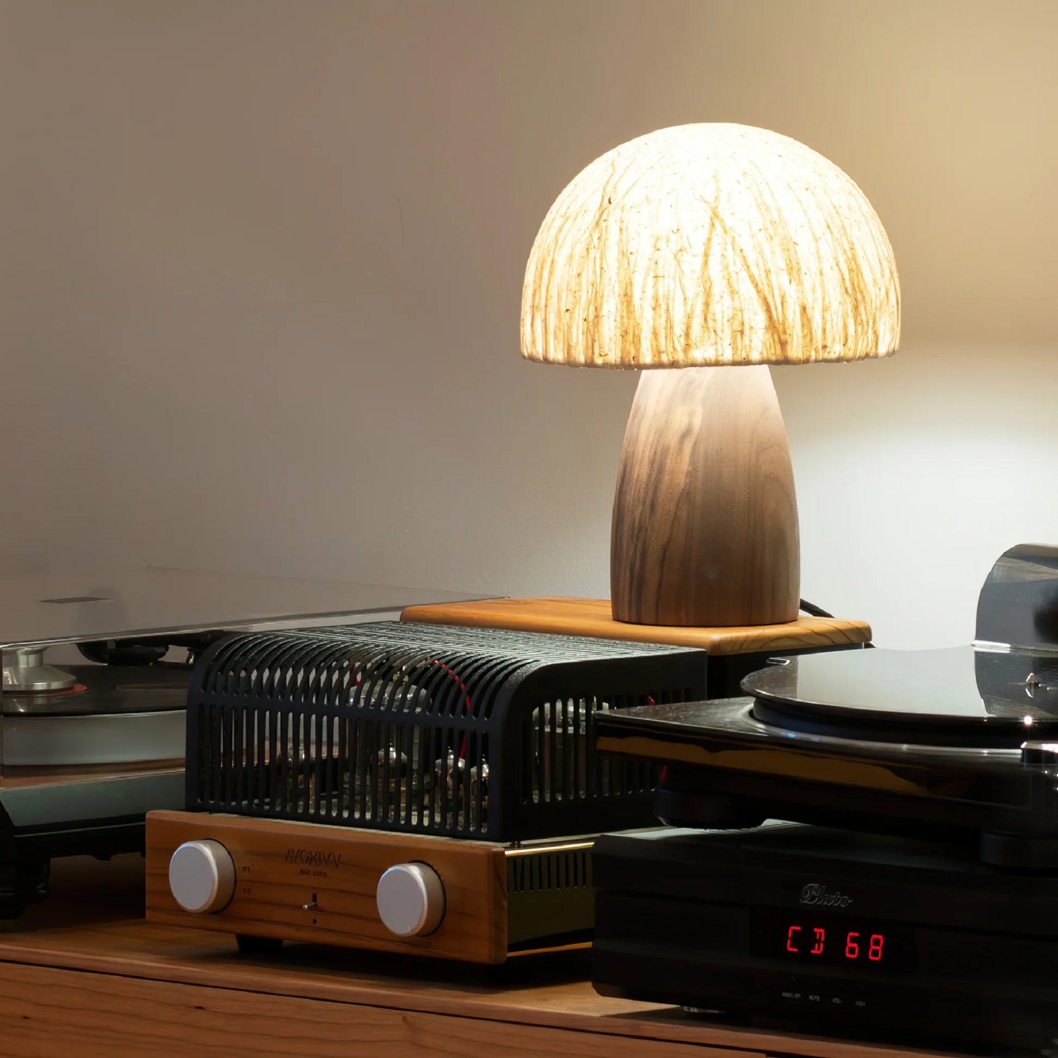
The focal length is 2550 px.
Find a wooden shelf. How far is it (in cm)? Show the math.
Pixel: (610, 628)
Opposite edges: (408, 609), (867, 641)
Apparent span = sqrt((867 - 408)**2 + (641 - 609)**2) = 460 px
True span ~ 31.7 cm
Depth = focal length * true span / apparent span = 2550 * 31.7 / 460 = 175.7 cm
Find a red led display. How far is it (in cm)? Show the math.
Pixel: (832, 940)
Opposite edges: (755, 932), (912, 949)
Apparent span = sqrt((912 - 755)**2 + (949 - 932)**2) = 158 px
True span ~ 8.7 cm
Depth = focal length * true span / apparent span = 2550 * 8.7 / 158 = 140.4 cm
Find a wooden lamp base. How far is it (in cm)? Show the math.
Pixel: (705, 503)
Opposite edges: (703, 623), (707, 367)
Apparent span = sqrt((707 - 703)**2 + (623 - 367)**2) = 256 px
True span ~ 17.4 cm
Depth = focal length * true span / apparent span = 2550 * 17.4 / 256 = 173.3 cm
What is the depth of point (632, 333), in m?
1.681
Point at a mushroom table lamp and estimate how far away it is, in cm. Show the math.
Pixel: (716, 318)
Opposite edges: (699, 623), (721, 124)
Apparent span = sqrt((721 - 699)**2 + (623 - 124)**2) = 499 px
True span ~ 33.4 cm
Depth = focal length * true span / apparent span = 2550 * 33.4 / 499 = 170.7 cm
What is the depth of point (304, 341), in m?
2.258
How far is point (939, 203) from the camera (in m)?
1.988
